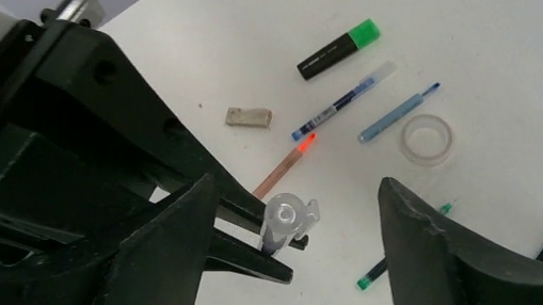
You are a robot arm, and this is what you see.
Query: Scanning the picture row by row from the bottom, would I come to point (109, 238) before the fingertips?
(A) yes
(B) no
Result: A
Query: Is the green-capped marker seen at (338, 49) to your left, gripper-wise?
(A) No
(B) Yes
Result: A
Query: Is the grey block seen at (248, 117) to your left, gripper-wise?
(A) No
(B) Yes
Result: B
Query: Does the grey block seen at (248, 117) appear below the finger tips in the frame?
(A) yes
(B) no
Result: B
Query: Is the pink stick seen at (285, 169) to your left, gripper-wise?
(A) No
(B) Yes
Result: B
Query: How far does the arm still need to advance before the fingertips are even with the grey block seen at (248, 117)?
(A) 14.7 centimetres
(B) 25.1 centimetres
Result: B
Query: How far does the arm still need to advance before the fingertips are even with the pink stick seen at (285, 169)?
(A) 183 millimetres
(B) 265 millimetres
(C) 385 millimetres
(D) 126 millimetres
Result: A
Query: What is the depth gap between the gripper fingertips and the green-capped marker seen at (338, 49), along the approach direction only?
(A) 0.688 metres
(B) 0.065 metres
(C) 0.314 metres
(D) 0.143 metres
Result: C
